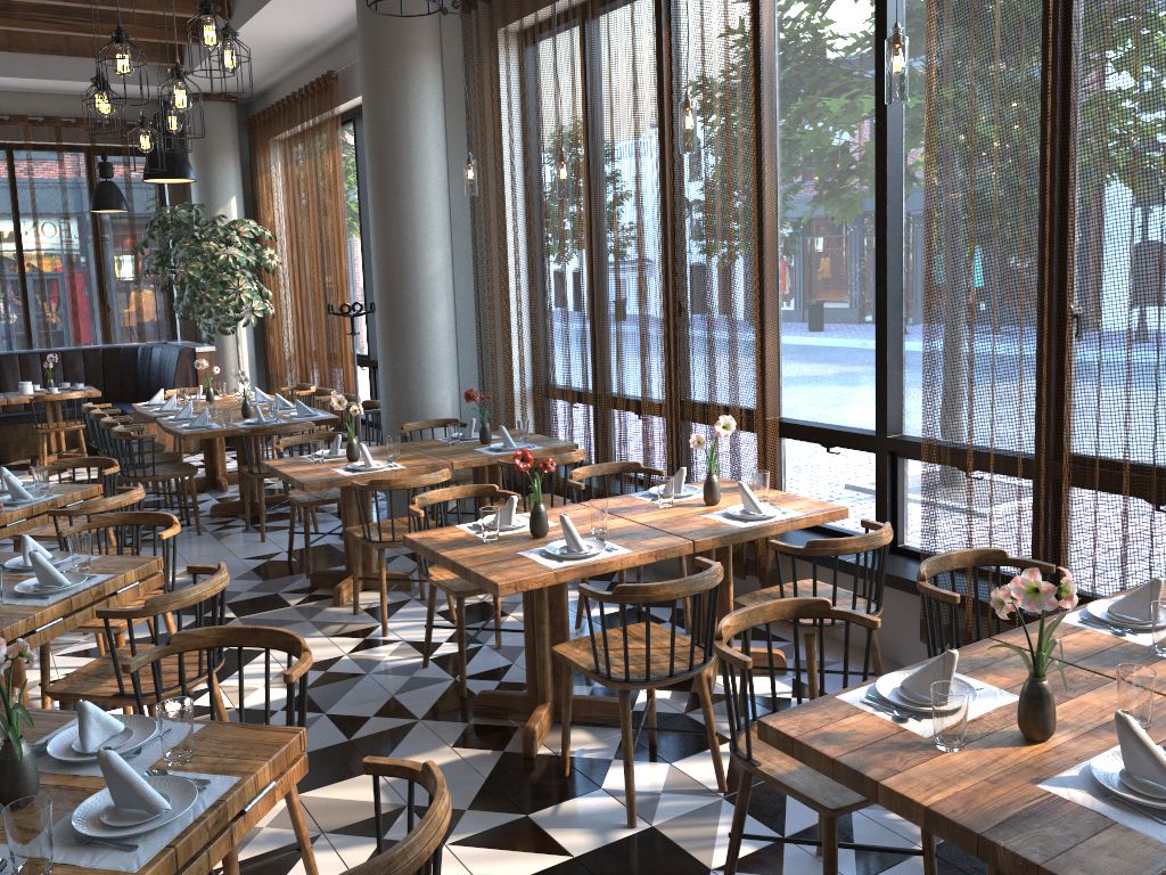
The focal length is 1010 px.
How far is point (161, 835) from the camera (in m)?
1.946
